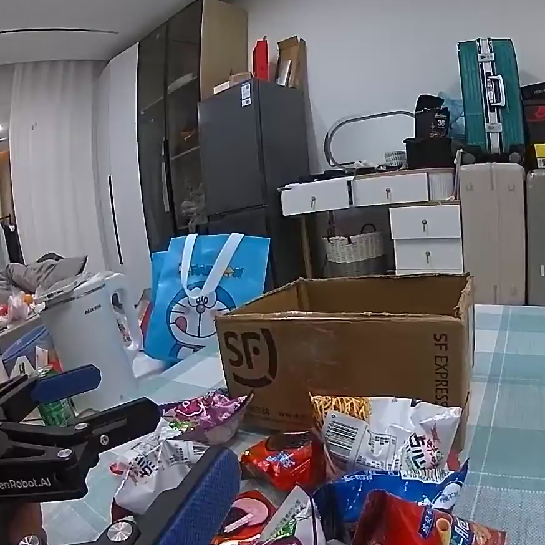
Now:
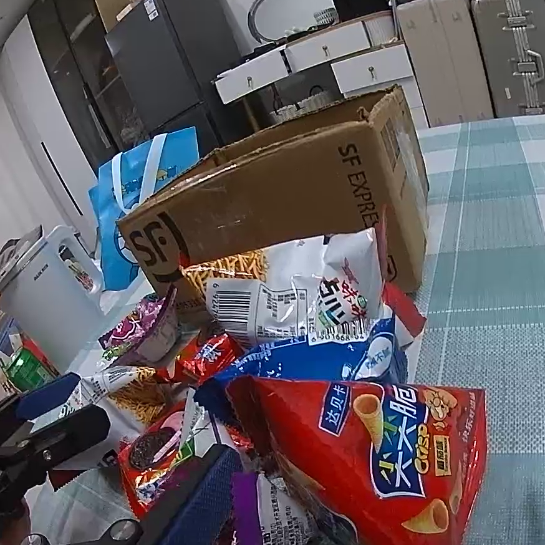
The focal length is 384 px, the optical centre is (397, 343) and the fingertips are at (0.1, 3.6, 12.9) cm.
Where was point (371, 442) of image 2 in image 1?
out of view
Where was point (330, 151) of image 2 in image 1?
[427, 334]
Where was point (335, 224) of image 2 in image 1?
[414, 390]
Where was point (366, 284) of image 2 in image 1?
[446, 445]
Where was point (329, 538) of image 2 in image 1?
out of view
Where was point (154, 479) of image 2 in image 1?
out of view
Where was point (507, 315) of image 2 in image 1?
[526, 482]
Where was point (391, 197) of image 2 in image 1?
[462, 381]
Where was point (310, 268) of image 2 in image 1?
[400, 422]
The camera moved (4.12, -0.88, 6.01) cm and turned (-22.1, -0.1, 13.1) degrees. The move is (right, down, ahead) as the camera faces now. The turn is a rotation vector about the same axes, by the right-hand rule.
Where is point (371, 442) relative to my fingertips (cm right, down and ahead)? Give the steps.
Match in image 1: out of view, so can't triangulate
Estimated depth ≈ 11.4 cm
Right of the camera = (x − centre x) × depth / focal length = (371 − 397) × 11.4 / 384 = -0.8 cm
Down from the camera = (y − centre y) × depth / focal length = (442 − 343) × 11.4 / 384 = 2.9 cm
Offset = (right, down, depth) − fingertips = (-0.8, 2.9, 11.4) − (0.1, 3.6, 12.9) = (-0.9, -0.7, -1.5) cm
Would closing now pinch that exact spot? maybe
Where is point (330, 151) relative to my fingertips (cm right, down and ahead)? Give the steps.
Match in image 1: (427, 334)
Lens distortion: too large to triangulate
Estimated depth ≈ 17.4 cm
Right of the camera ≈ -3.4 cm
Down from the camera ≈ -9.7 cm
Offset = (right, down, depth) − fingertips = (-3.4, -9.7, 17.4) − (0.1, 3.6, 12.9) = (-3.5, -13.3, 4.5) cm
Would closing now pinch that exact spot? no
